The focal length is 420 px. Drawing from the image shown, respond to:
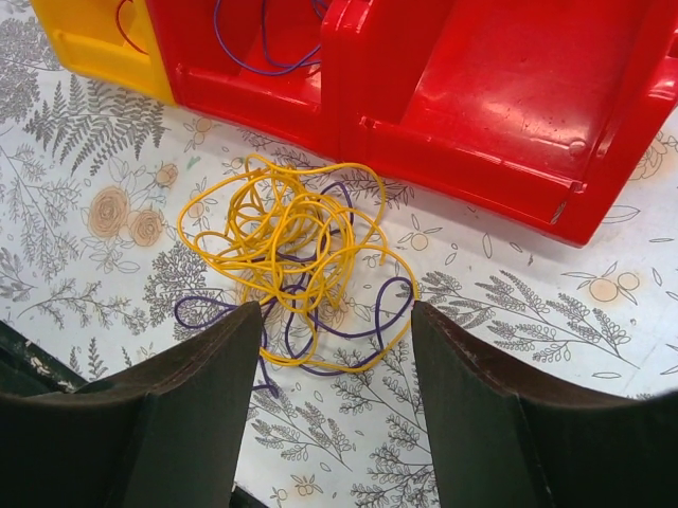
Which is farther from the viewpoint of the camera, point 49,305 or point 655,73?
point 49,305

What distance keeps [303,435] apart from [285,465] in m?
0.02

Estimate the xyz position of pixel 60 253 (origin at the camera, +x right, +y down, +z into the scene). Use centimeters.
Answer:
(-21.4, -0.4, 31.6)

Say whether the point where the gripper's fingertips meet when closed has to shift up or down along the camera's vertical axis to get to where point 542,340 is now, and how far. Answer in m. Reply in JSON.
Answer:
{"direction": "down", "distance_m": 0.020}

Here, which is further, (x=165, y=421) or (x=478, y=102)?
(x=478, y=102)

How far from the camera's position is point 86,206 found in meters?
0.32

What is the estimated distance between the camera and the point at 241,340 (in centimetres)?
11.9

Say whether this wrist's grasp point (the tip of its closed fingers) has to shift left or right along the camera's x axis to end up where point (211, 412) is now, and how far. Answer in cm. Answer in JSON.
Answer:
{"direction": "left", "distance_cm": 2.7}

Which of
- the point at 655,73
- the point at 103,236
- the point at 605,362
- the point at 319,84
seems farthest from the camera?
the point at 103,236

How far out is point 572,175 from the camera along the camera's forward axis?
0.658ft

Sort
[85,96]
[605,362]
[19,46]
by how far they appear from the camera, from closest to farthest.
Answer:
1. [605,362]
2. [85,96]
3. [19,46]

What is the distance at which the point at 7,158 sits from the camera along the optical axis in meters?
0.36

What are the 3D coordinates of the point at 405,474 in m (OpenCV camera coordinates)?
(0.033, 0.109, 0.208)

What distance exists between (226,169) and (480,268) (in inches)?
6.78

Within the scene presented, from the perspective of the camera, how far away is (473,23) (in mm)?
230

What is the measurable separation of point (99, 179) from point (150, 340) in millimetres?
135

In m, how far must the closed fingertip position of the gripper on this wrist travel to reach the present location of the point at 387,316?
0.08

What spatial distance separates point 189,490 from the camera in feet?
0.26

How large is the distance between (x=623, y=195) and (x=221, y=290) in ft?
0.74

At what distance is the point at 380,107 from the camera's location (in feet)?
0.67

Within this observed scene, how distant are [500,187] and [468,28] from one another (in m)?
0.11

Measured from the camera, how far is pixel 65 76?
348 mm

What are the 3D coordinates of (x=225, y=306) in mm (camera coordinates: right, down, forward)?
(-71, 30, 258)

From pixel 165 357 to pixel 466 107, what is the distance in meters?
0.20

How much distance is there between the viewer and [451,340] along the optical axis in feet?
0.34

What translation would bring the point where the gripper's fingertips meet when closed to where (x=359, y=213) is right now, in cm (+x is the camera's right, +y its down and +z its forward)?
(1.2, -4.3, 7.0)

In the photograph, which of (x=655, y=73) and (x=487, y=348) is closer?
(x=487, y=348)
